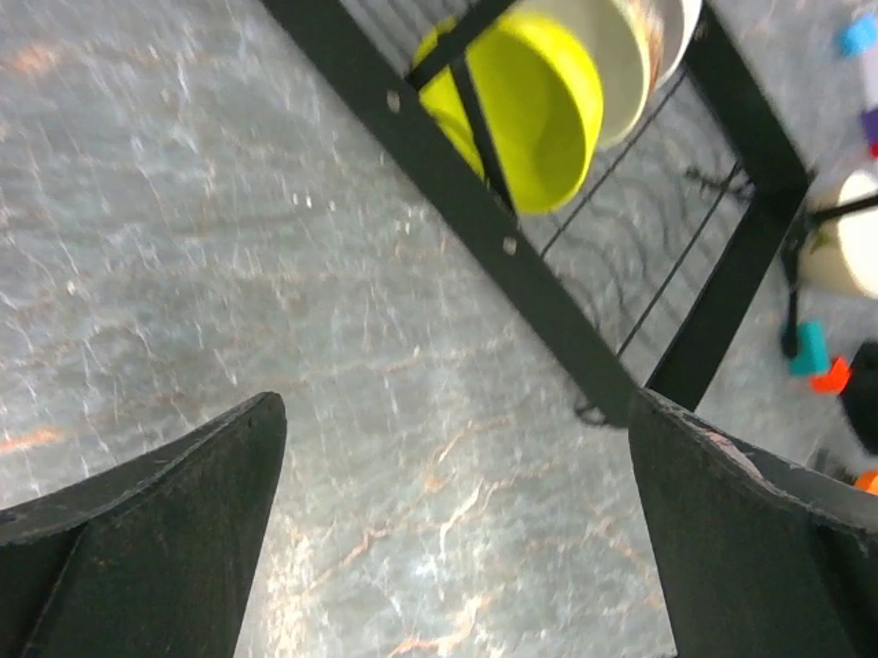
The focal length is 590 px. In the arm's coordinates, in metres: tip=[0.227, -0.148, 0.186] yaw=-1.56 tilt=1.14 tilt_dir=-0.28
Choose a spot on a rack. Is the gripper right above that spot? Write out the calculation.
Rack: pixel (629, 274)
Where the gripper would land: (267, 422)
Offset right in the picture ≈ 0.264 m
Offset up in the picture ≈ 0.114 m
Picture right, in the arm's axes = (cos(yaw), sin(yaw)) = (cos(-1.56), sin(-1.56)) = (0.011, -1.000)
Picture up, in the arm's axes = (-sin(yaw), cos(yaw)) = (1.000, 0.011)
Move = offset right · picture right + offset up · picture up = 0.264 · (0.011, -1.000) + 0.114 · (1.000, 0.011) = (0.117, -0.263) m
Goal = tip + move = (0.227, -0.148) + (0.117, -0.263) = (0.344, -0.411) m
Length of the move = √(0.117² + (-0.263)²) = 0.288 m
Lined up (within 0.02 m)? 0.288 ≥ 0.02, so no
